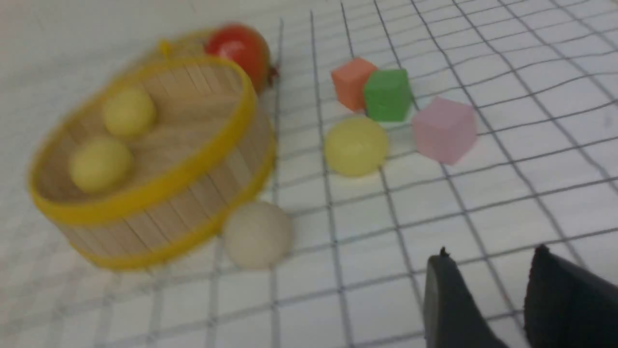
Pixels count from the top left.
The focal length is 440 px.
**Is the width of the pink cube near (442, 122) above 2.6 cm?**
Yes

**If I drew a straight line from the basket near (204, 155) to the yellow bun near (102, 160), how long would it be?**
Around 12.4 cm

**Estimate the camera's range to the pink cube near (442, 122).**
Around 34.0 cm

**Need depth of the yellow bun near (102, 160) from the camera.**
Around 40.7 cm

